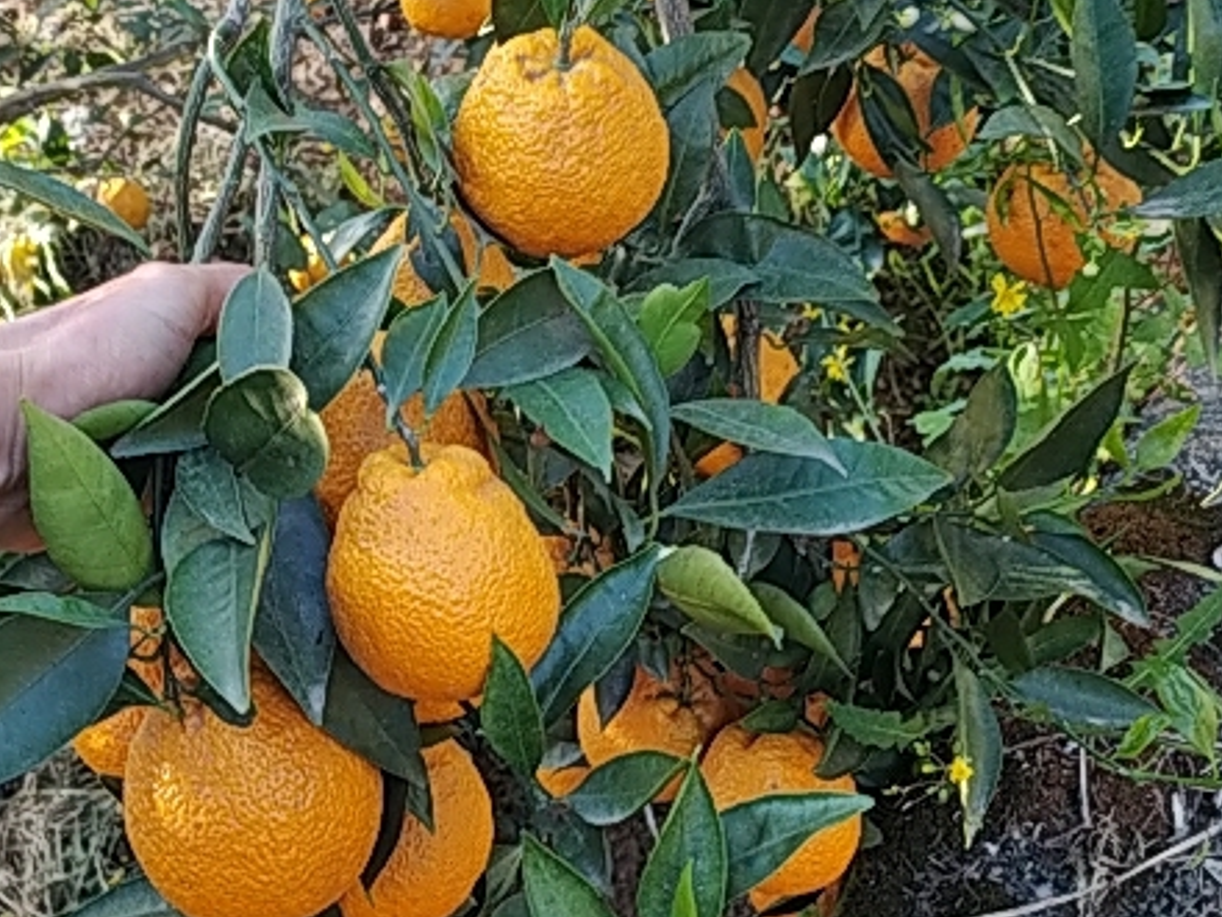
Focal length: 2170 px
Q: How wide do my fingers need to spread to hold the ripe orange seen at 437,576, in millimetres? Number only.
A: 68
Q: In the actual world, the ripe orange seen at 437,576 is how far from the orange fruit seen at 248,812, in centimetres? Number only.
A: 9.4
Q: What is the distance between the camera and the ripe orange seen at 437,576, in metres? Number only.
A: 0.645
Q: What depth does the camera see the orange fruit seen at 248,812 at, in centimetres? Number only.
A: 66.0
